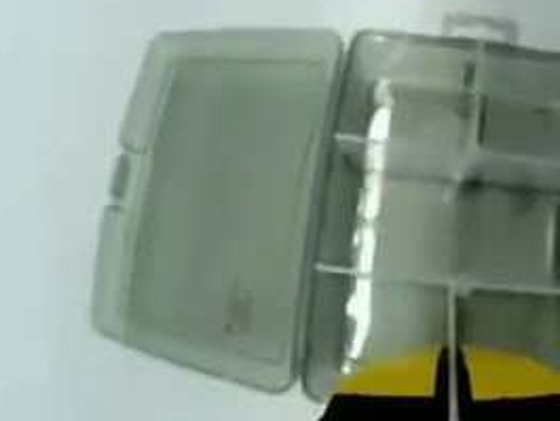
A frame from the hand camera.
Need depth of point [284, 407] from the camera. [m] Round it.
0.22 metres.
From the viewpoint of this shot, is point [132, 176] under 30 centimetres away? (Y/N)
Y.
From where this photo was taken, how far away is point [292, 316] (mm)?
198 millimetres.
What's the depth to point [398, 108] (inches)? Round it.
9 inches.
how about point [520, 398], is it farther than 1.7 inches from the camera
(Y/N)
Y.
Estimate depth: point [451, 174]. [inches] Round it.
8 inches.
